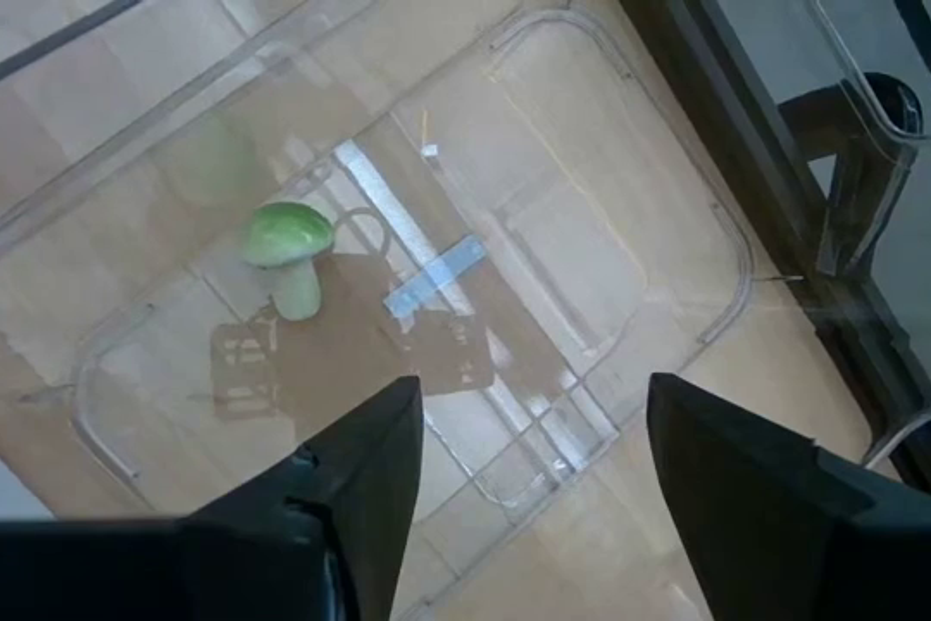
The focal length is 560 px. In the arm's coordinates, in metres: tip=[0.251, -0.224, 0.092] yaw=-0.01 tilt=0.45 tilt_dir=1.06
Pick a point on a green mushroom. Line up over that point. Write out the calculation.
Green mushroom: pixel (285, 245)
Going straight down, the gripper lands at: (445, 371)
Error right in the image ≈ -0.052 m
Error up in the image ≈ 0.038 m
Image right, in the arm's axes = (cos(yaw), sin(yaw)) = (cos(-0.01), sin(-0.01)) = (1.000, -0.010)
Image up, in the arm's axes = (-sin(yaw), cos(yaw)) = (0.010, 1.000)
Move = error right × image right + error up × image up = -0.052 × (1.000, -0.010) + 0.038 × (0.010, 1.000) = (-0.052, 0.039) m
New position = tip + move = (0.251, -0.224) + (-0.052, 0.039) = (0.199, -0.185) m
Length of the move = √((-0.052)² + 0.039²) = 0.065 m
Lined up to begin with (within 0.02 m)? 0.065 ≥ 0.02, so no
